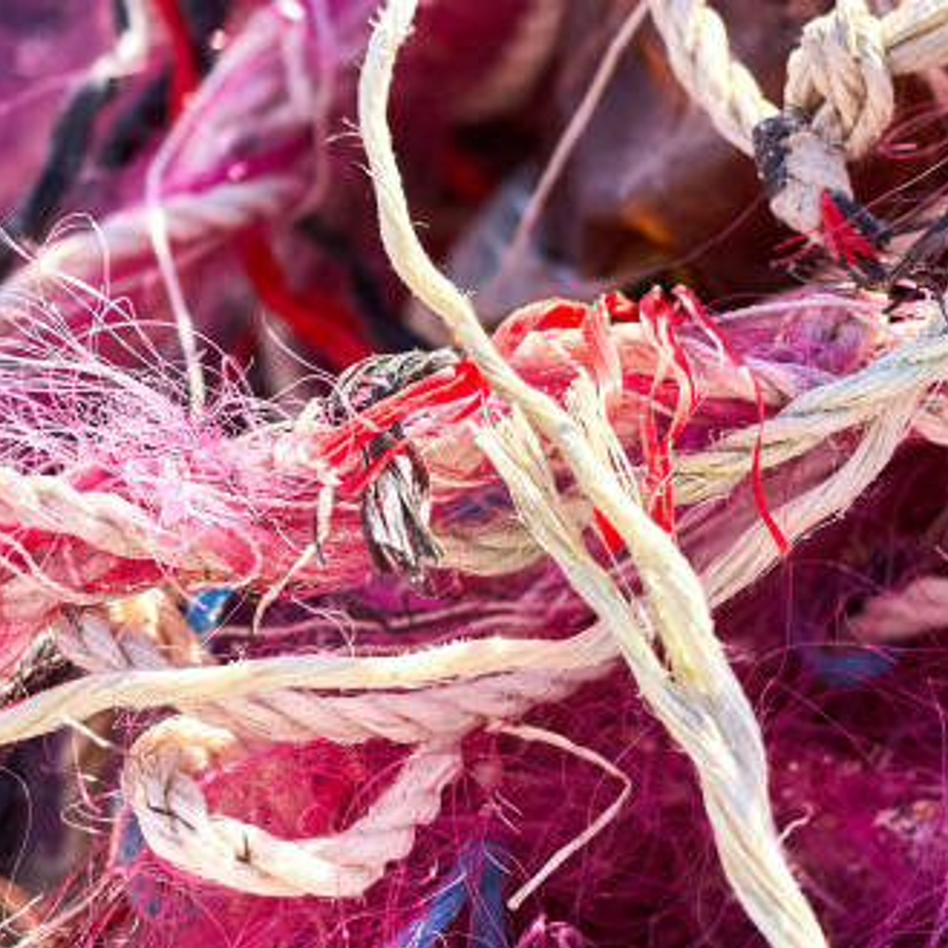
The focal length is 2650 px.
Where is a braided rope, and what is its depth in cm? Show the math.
Pixel: (255, 845)
Edge pixels: (125, 796), (413, 839)
Size in the image = sqrt((413 - 125)^2 + (839 - 796)^2) = 291 px
Real size ≈ 3.3 cm
Distance from the camera = focal length * real size / size in the image = 2650 * 3.3 / 291 = 30.1 cm
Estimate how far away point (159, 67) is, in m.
0.403
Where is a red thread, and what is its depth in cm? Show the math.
Pixel: (404, 404)
Edge pixels: (321, 456), (479, 376)
Size in the image = sqrt((479 - 321)^2 + (456 - 376)^2) = 177 px
Real size ≈ 2.0 cm
Distance from the camera = focal length * real size / size in the image = 2650 * 2.0 / 177 = 29.9 cm
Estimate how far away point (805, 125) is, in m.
0.303
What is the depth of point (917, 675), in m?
0.331
